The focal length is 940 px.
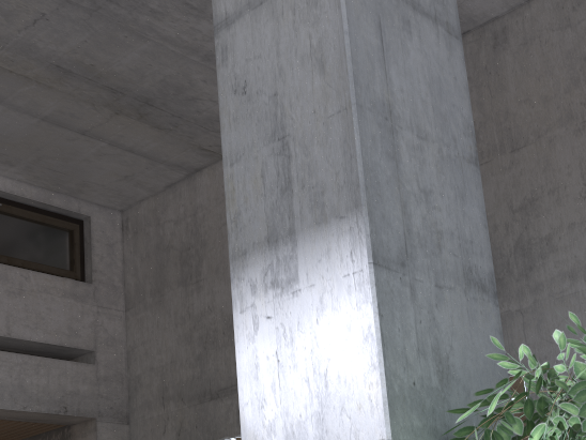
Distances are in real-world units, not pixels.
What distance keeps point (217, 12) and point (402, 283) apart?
884 mm

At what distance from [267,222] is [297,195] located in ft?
0.33

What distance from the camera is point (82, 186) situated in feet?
26.1

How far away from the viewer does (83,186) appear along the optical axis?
7.95 m

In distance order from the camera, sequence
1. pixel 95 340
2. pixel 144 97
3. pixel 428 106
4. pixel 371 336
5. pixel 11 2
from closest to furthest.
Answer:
1. pixel 371 336
2. pixel 428 106
3. pixel 11 2
4. pixel 144 97
5. pixel 95 340

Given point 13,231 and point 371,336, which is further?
point 13,231

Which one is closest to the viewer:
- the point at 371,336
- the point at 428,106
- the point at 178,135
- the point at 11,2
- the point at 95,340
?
the point at 371,336

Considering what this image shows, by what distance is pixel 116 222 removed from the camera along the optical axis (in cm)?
837

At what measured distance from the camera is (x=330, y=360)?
1.89 metres

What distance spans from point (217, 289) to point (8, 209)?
1.81 meters

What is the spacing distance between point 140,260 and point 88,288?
1.65 feet

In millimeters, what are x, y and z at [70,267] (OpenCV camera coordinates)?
(-1853, 404, 7981)

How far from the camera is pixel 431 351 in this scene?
76.5 inches

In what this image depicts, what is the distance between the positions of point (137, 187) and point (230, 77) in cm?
583

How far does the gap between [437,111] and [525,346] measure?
30.2 inches

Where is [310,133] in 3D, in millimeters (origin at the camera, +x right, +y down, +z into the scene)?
(40, -184, 2088)

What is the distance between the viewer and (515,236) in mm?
5618

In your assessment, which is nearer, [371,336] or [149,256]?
[371,336]

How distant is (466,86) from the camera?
96.3 inches

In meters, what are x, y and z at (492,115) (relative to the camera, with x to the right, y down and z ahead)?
(1.25, -0.65, 5.96)

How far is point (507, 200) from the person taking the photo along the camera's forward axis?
5727 mm

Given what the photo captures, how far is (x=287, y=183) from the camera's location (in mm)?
2103

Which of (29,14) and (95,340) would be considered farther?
(95,340)
